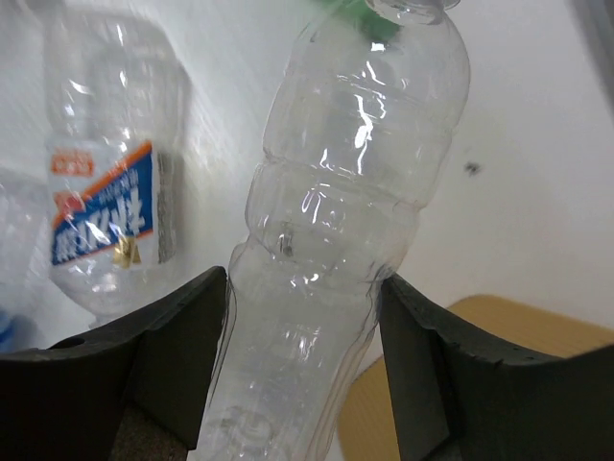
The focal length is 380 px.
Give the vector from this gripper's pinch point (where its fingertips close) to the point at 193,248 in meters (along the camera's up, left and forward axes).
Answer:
(0.004, 0.083, 0.125)

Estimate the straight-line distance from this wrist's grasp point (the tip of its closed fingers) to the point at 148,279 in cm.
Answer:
11.3

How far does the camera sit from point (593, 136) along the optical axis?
1.097 ft

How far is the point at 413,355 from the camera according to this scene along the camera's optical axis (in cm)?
9.4

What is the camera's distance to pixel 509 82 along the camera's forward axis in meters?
0.312

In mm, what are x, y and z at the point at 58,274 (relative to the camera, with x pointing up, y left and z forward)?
(-25, 140, 203)

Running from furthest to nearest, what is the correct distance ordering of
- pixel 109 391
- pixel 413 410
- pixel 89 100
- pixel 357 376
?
pixel 357 376 > pixel 89 100 > pixel 413 410 > pixel 109 391

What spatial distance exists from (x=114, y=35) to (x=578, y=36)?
1.183 ft

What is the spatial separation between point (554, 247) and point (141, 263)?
0.339 metres

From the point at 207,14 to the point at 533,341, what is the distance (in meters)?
0.304

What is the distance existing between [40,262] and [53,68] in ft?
0.430

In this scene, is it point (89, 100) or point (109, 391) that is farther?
point (89, 100)

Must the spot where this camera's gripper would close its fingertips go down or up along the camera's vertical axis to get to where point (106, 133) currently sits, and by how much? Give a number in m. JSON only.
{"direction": "up", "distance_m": 0.069}

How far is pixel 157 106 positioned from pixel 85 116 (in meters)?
0.037

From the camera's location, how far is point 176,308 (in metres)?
0.098

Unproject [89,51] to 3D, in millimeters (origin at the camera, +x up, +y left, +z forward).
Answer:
(93, 119, 197)

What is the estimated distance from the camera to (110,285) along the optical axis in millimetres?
205

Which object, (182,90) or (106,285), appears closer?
(106,285)

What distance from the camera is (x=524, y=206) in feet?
1.072

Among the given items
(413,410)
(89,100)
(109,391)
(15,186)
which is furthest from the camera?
(15,186)

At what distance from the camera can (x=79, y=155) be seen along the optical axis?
194 mm

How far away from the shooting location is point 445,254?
0.316 metres

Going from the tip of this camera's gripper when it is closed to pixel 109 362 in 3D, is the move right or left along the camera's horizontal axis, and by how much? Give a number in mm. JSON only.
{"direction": "left", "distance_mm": 30}

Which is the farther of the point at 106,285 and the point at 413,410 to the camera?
the point at 106,285

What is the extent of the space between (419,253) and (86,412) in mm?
279

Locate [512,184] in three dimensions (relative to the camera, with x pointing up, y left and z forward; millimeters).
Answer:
(37, -170, 322)

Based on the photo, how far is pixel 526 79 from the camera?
1.032 ft
